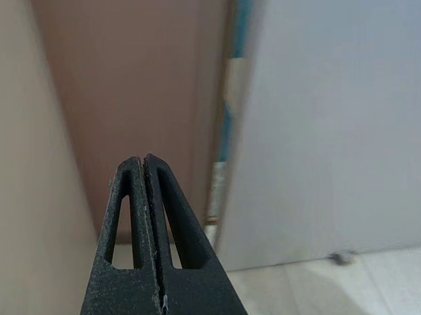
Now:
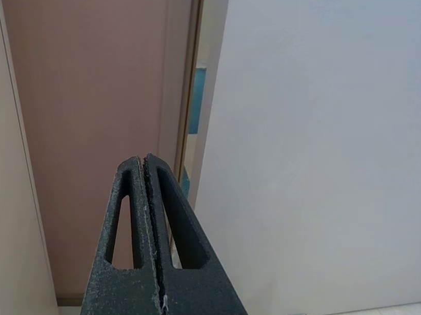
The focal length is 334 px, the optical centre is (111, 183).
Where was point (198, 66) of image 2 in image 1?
out of view
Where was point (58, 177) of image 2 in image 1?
[88, 117]
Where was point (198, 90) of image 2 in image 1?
[248, 8]
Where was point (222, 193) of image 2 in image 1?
[271, 130]
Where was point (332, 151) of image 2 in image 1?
[417, 74]
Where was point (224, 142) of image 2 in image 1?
[278, 72]
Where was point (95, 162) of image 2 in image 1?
[127, 99]
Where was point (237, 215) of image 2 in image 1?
[287, 153]
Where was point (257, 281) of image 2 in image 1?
[304, 219]
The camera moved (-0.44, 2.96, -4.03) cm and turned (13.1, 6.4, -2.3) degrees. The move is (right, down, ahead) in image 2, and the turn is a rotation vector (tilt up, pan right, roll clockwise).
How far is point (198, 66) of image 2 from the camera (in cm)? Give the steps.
Same point in image 1: out of view, so can't triangulate
Estimated depth ≈ 51.6 cm
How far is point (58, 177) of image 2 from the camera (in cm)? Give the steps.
Same point in image 1: (88, 117)
Lens distortion: small
Corrected for the turn = (88, 117) rotated by (-13.1, -6.4, 2.3) degrees = (52, 192)
Shift in y = 192 - 177 = 15 px
Pixels from centre = 192 - 183 = 9 px
Depth = (focal length · move down - pixels from centre · move ahead) / shift = (334 · 2.96 - 9 · (-4.03)) / 15 = (988.64 - (-36.27)) / 15 = 1024.91 / 15 = 68.3 cm
